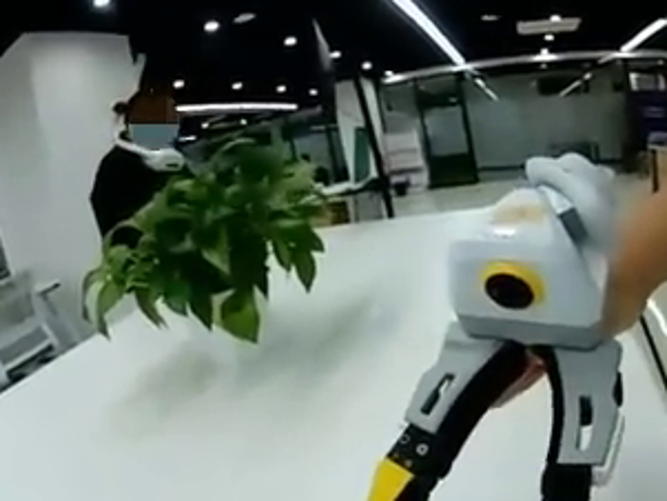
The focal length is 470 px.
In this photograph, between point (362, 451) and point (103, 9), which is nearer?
point (362, 451)

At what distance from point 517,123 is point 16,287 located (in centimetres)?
562.3

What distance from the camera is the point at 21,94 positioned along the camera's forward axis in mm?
2778

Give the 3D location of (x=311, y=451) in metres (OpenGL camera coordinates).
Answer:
(-0.023, -0.209, -0.457)

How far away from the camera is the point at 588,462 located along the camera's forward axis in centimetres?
16.3

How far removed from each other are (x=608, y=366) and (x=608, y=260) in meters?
0.050

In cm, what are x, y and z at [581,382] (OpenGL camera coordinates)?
(11.6, -5.6, -18.8)

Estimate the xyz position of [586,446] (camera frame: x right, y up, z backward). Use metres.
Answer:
(0.111, -0.080, -0.168)

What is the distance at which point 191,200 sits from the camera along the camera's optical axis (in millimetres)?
685

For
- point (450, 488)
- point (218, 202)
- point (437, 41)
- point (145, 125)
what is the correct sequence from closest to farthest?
point (450, 488), point (218, 202), point (145, 125), point (437, 41)

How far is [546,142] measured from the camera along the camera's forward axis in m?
5.493

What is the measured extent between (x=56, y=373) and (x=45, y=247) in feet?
8.451

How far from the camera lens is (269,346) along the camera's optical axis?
0.777 metres

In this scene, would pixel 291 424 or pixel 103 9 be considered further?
pixel 103 9

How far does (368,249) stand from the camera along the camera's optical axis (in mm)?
1383

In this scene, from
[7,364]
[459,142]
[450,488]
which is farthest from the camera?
[459,142]

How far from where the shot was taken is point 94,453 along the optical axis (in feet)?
1.715

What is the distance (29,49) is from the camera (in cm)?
269.5

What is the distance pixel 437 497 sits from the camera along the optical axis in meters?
0.352

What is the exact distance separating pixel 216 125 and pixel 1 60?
290.2 cm

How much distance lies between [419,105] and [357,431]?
19.048 ft

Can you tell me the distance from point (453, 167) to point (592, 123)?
1998 mm

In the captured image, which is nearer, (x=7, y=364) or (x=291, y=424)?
(x=291, y=424)
